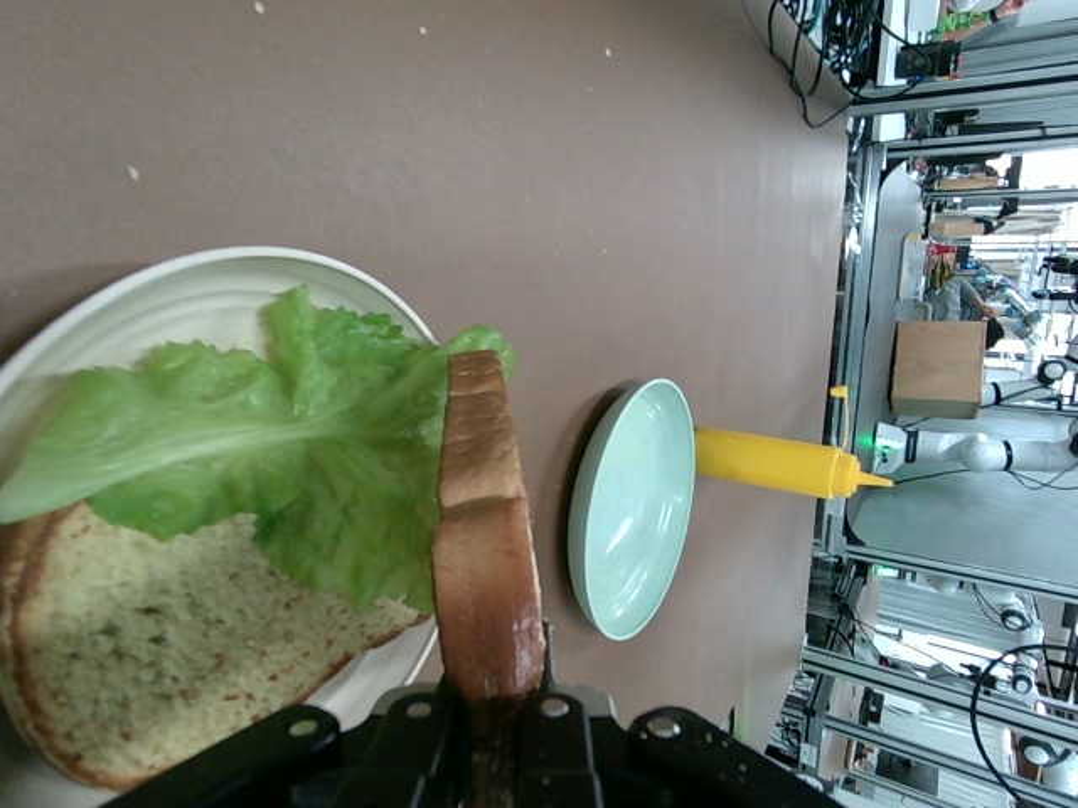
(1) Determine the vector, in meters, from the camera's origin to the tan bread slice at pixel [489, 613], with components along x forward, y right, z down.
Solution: (0.118, -0.010, 0.037)
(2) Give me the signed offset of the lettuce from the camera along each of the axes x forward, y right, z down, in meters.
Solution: (0.215, -0.075, 0.008)
